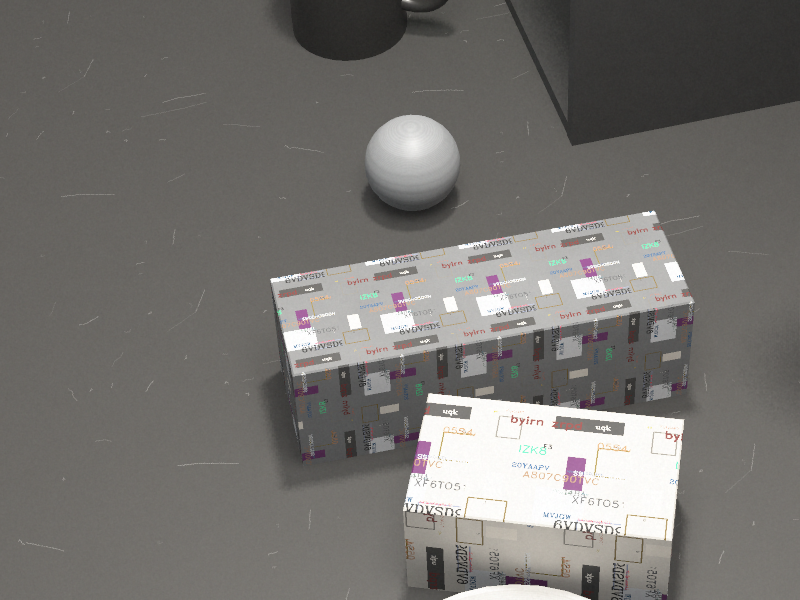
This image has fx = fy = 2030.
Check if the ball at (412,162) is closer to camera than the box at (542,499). Nope.
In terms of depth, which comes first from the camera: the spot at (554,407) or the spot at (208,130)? spot at (554,407)
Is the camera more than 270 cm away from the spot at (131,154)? Nope.
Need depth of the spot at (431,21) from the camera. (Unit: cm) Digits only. 134.0
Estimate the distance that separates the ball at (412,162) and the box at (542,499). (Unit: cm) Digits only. 27.0
